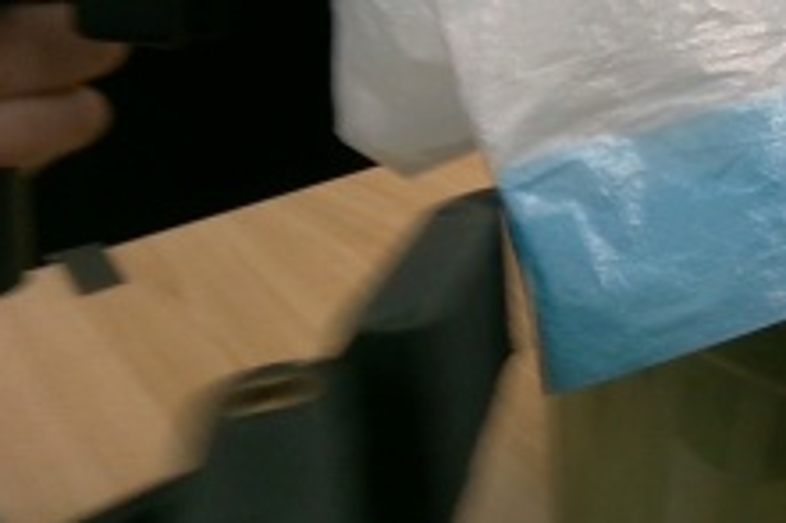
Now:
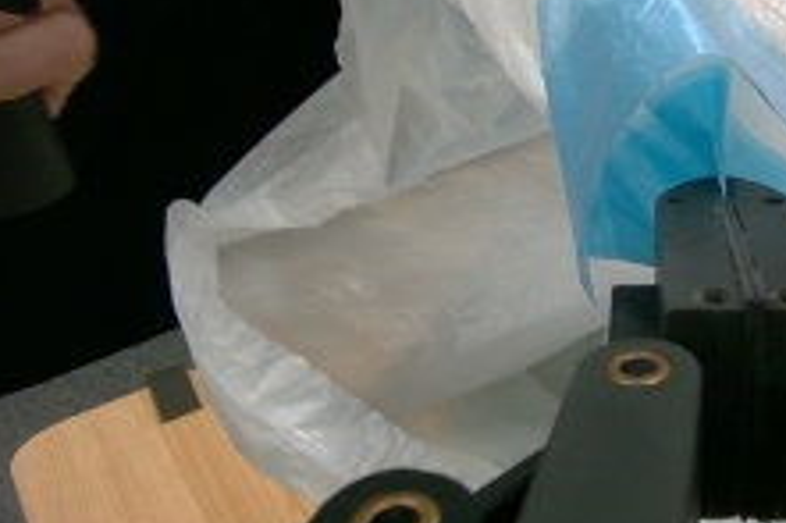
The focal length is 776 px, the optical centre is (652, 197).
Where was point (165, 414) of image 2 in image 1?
[84, 287]
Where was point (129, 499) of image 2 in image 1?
[49, 367]
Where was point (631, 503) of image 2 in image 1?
on the gripper
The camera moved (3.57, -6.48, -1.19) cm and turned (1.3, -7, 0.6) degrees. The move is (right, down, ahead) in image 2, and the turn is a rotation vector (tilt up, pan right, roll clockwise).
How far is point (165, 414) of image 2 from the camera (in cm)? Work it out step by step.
Match in image 1: (84, 287)
Lens distortion: small
Corrected for the turn = (84, 287) rotated by (-1.3, 7, -0.6) degrees = (218, 302)
Parallax in y = 302 - 414 = -112 px
Pixels from centre = 302 - 197 = 105 px
Depth = (focal length · move down - pixels from centre · move ahead) / parallax = (776 · (-6.48) - 105 · (-1.19)) / (-112) = (-5028.48 - (-124.95)) / (-112) = -4903.53 / (-112) = 43.8 cm
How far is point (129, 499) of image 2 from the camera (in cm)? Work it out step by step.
Match in image 1: (49, 367)
Lens distortion: small
Corrected for the turn = (49, 367) rotated by (-1.3, 7, -0.6) degrees = (188, 376)
Parallax in y = 376 - 499 = -123 px
Pixels from centre = 376 - 197 = 179 px
Depth = (focal length · move down - pixels from centre · move ahead) / parallax = (776 · (-6.48) - 179 · (-1.19)) / (-123) = (-5028.48 - (-213.01)) / (-123) = -4815.47 / (-123) = 39.2 cm
